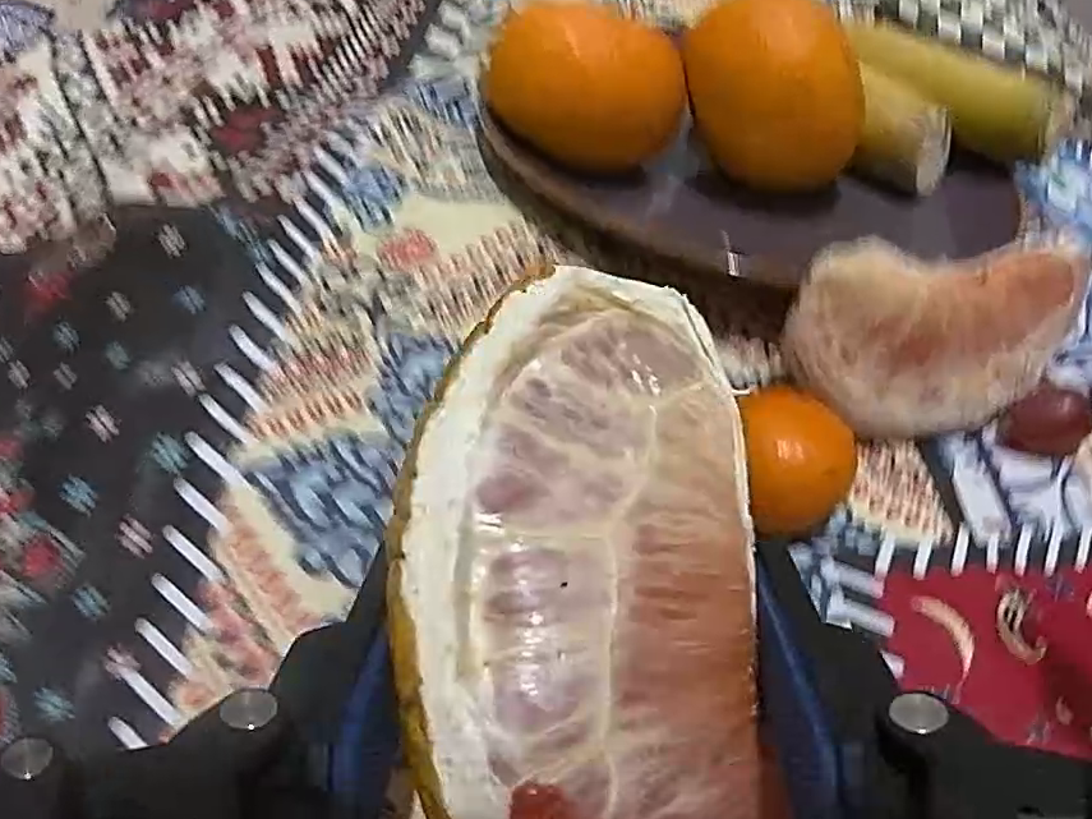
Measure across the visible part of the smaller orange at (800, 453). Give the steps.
Physical size ~ 3.1 cm
Endpoints: (792, 387), (810, 531)
Size in the image = sqrt((810 - 792)**2 + (531 - 387)**2) = 145 px
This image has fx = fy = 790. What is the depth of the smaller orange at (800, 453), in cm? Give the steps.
Depth = focal length * physical size / size in the image = 790 * 3.1 / 145 = 16.9 cm
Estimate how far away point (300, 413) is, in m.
0.164
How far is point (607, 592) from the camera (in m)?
0.094
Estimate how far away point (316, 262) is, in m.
0.193
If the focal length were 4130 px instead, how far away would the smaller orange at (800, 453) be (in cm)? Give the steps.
Depth = focal length * physical size / size in the image = 4130 * 3.1 / 145 = 88.3 cm
